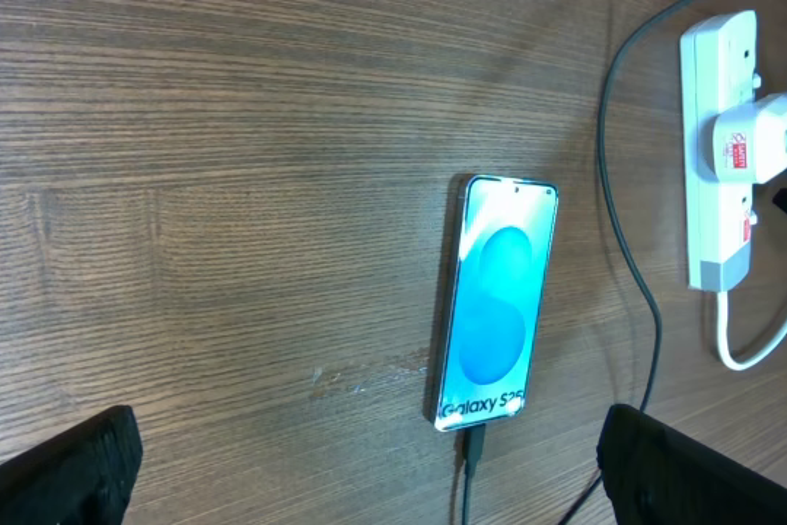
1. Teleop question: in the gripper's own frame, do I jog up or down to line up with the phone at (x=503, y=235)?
Down.
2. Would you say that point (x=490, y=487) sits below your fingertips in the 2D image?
Yes.
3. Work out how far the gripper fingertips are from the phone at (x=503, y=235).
190 millimeters.
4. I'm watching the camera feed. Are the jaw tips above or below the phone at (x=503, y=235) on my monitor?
Below.
